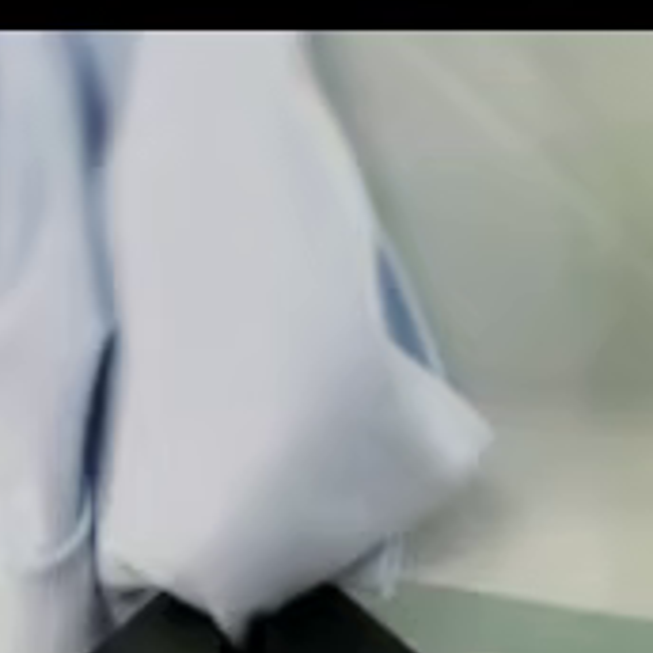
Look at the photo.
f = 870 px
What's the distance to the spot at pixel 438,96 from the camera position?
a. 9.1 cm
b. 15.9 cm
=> b
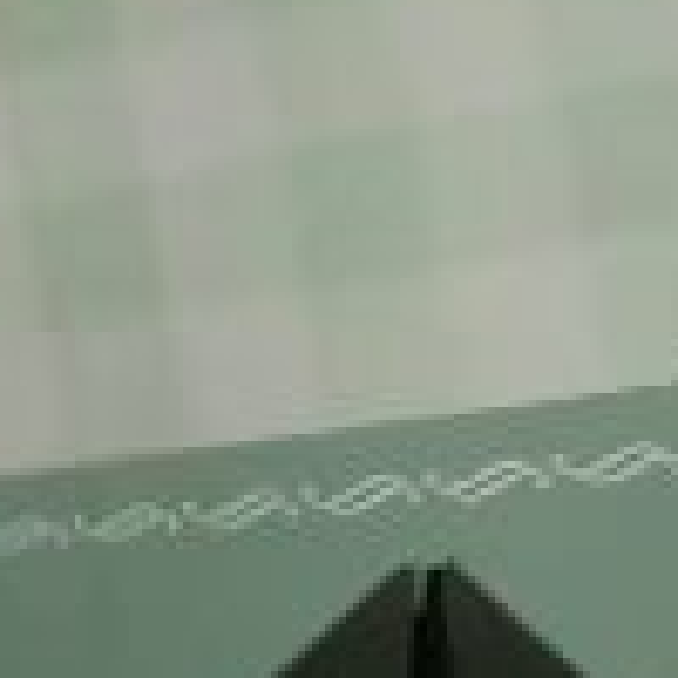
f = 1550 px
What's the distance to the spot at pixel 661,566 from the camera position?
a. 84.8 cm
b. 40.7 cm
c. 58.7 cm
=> b
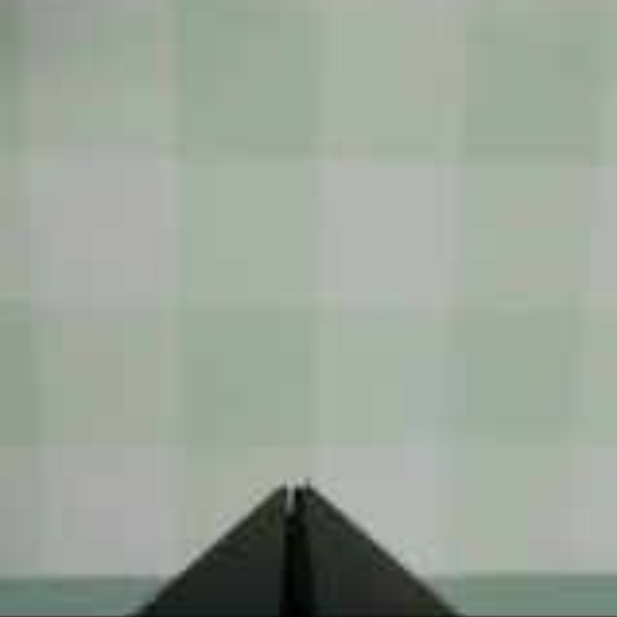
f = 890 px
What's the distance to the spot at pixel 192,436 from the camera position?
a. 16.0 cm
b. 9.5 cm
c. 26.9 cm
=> c
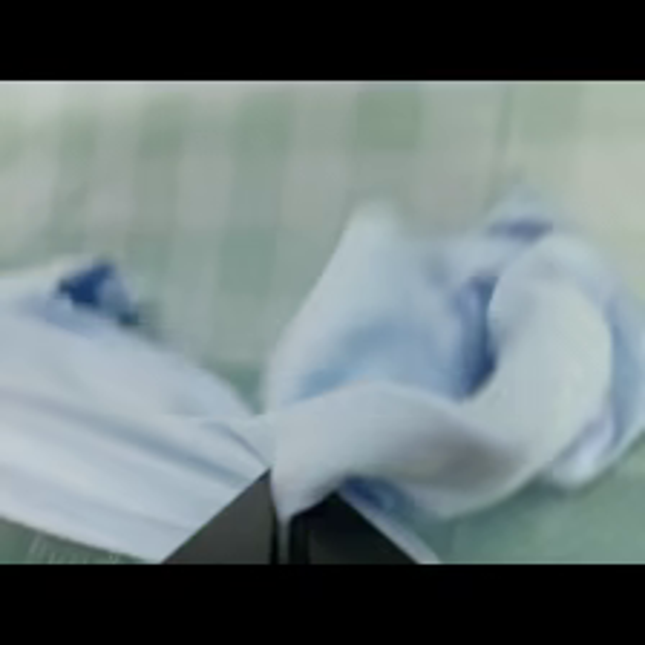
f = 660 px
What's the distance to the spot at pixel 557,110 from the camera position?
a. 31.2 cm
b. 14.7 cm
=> a
